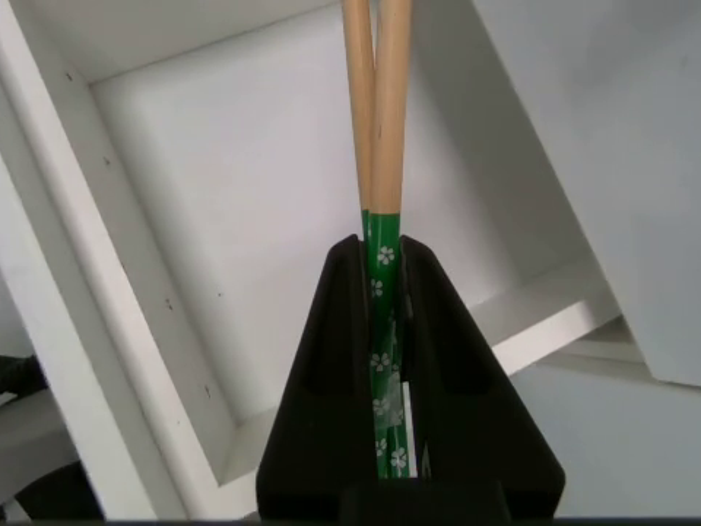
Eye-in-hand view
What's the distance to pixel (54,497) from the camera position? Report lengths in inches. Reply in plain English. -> The estimated depth of pixel (54,497) from the camera is 18.6in.
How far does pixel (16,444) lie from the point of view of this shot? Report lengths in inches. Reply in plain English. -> Looking through the camera, pixel (16,444) is about 18.1in away.
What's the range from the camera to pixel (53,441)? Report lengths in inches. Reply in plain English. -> The distance from the camera to pixel (53,441) is 18.3in.
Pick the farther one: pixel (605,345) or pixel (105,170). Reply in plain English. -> Out of pixel (605,345) and pixel (105,170), the one further from the camera is pixel (105,170).
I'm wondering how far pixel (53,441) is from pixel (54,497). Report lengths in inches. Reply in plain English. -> As the crow flies, pixel (54,497) to pixel (53,441) is 2.4in.
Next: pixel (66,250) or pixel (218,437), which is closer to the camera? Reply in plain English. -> In this photo, of pixel (66,250) and pixel (218,437), the one closer to the camera is pixel (66,250).
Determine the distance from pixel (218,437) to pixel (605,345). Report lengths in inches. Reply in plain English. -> The actual distance between pixel (218,437) and pixel (605,345) is close to 8.7in.
